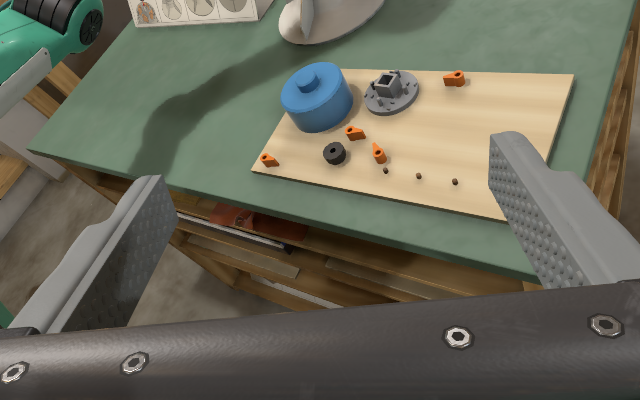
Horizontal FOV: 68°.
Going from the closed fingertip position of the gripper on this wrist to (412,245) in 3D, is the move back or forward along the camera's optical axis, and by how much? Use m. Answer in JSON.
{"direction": "forward", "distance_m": 0.371}

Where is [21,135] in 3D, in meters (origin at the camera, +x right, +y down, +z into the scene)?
(-1.523, -0.329, 2.412)

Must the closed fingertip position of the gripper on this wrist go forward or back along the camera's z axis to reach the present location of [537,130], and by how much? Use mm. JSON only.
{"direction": "forward", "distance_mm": 372}

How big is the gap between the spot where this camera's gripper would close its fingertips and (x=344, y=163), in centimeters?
47.0

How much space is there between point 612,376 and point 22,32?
76.2cm

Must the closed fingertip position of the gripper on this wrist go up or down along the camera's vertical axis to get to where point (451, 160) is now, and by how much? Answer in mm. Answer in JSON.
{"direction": "up", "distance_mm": 40}

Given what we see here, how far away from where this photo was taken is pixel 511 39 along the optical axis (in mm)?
641

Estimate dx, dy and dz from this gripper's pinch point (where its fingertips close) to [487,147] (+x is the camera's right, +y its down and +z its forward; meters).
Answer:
(0.194, -0.054, 0.387)

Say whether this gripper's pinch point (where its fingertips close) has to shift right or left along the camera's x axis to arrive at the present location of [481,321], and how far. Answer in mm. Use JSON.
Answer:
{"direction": "right", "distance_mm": 23}

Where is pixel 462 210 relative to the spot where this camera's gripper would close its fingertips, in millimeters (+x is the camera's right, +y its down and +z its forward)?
(155, 19, 356)

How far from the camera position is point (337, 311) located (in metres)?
0.078

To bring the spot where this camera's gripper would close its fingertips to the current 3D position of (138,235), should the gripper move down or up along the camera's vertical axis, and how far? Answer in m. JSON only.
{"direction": "down", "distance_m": 0.018}

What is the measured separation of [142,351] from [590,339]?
0.223 ft

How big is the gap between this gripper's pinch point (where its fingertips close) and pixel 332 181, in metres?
0.459

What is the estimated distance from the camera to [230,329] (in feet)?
0.257

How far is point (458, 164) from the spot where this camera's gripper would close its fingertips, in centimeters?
42.4

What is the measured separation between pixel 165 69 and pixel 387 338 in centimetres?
104.0

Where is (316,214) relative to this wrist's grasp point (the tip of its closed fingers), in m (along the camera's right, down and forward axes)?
(-0.006, 0.026, 0.451)

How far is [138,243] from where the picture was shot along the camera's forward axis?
142 millimetres

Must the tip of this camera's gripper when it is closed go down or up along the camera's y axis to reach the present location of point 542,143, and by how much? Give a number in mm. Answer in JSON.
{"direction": "up", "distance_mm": 56}
